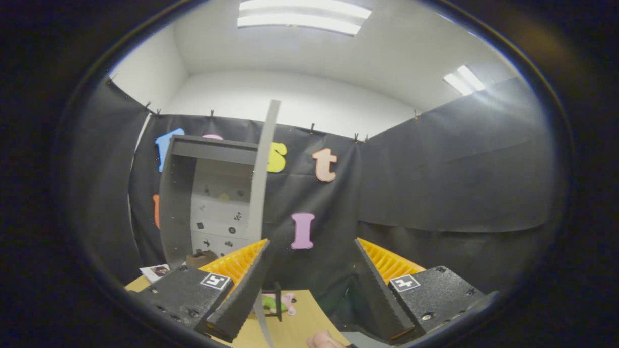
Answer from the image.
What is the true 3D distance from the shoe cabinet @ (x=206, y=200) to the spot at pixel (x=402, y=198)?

105.2 centimetres.

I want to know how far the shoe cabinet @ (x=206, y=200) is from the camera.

68.3 centimetres.

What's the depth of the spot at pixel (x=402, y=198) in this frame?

80.5 centimetres.

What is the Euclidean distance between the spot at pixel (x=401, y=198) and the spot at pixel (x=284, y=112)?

114.7 centimetres.

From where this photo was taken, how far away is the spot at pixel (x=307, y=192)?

110.4 centimetres.

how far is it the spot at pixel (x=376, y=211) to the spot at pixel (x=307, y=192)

48.9 centimetres.

